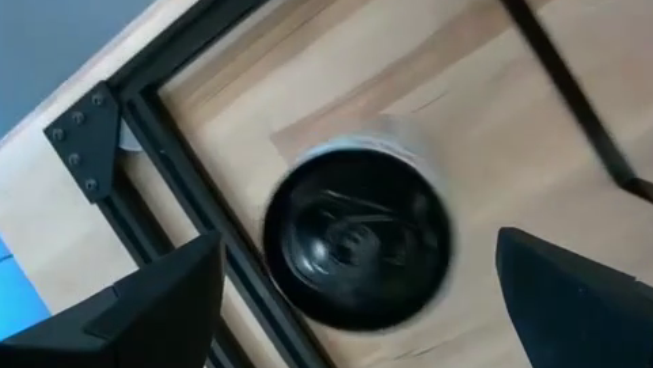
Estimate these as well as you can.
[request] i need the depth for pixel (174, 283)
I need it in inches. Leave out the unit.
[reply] 3.0
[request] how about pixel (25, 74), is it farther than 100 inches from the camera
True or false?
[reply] false
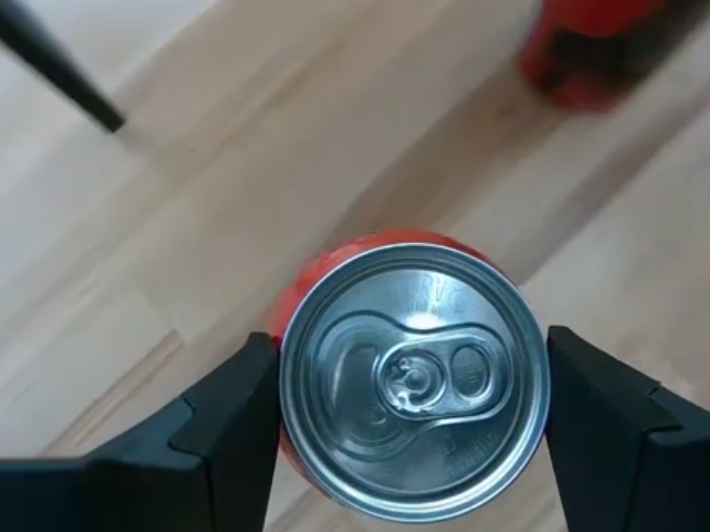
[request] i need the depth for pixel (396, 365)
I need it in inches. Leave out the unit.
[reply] 3.8
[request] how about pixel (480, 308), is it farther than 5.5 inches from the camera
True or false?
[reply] false
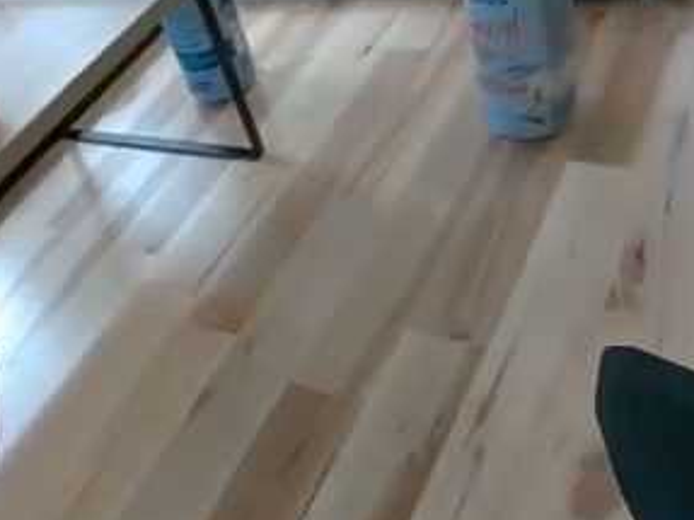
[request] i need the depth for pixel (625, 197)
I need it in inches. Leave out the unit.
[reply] 18.0
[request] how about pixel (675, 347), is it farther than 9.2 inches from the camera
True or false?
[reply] true
